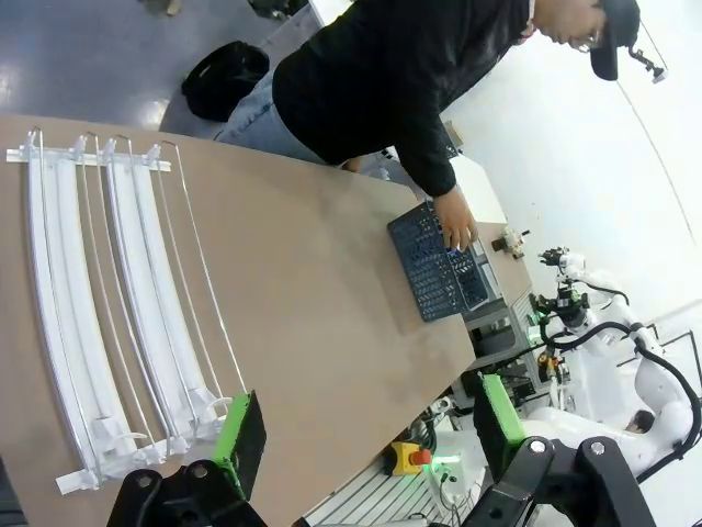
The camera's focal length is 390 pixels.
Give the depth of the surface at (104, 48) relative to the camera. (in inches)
Estimated at 65in.
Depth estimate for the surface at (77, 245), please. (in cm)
37cm from the camera.
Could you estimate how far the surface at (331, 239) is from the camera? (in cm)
Estimated at 80cm.
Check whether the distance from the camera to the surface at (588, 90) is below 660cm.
Yes
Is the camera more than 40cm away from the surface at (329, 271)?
Yes
